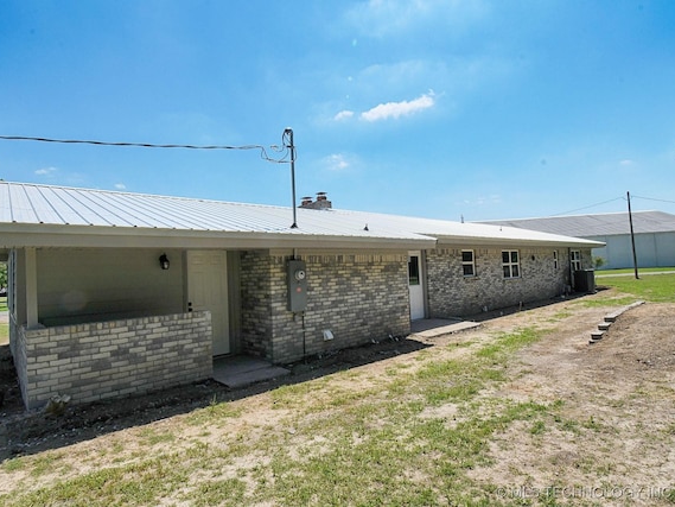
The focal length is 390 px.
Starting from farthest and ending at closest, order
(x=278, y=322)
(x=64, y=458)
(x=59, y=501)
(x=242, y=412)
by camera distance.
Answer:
(x=278, y=322)
(x=242, y=412)
(x=64, y=458)
(x=59, y=501)

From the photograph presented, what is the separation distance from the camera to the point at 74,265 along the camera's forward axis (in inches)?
238

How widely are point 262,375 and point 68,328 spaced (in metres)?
2.80

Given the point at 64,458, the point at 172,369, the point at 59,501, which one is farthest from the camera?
the point at 172,369

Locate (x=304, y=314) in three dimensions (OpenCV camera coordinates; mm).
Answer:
(-635, 1148, 7451)

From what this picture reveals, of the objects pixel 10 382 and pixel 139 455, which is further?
pixel 10 382

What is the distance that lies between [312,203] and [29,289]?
10.7 m

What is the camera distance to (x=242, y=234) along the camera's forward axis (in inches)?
237

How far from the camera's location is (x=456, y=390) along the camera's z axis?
5.31 m

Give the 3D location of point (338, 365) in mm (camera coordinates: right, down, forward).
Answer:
(16, 1983, 7001)

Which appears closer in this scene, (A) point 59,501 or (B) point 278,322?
(A) point 59,501

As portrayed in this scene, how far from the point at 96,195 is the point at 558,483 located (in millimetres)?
8698

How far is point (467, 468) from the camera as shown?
3.25m

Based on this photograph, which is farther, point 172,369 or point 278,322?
point 278,322

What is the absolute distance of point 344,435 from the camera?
399cm

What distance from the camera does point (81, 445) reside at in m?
4.00

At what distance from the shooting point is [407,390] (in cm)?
544

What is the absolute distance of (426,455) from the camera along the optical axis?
3.48 metres

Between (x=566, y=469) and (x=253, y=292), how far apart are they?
5515 millimetres

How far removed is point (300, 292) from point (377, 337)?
2.42 meters

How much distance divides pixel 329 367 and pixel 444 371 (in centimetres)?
193

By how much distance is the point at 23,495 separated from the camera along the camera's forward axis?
3049 mm

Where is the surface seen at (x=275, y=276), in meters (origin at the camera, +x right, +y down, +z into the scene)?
(-1.11, 0.40, 7.02)
